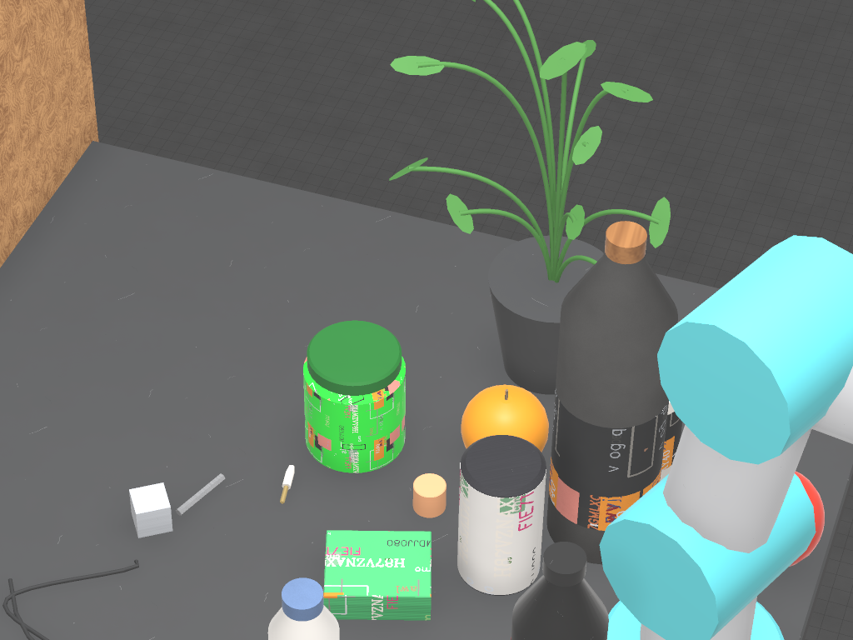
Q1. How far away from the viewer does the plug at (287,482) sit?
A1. 1.99 m

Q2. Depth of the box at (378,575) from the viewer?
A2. 1.89 m

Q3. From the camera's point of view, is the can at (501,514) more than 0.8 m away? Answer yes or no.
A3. yes

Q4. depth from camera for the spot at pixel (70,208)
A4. 2.26 m

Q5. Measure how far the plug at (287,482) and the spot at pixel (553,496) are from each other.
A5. 0.22 m

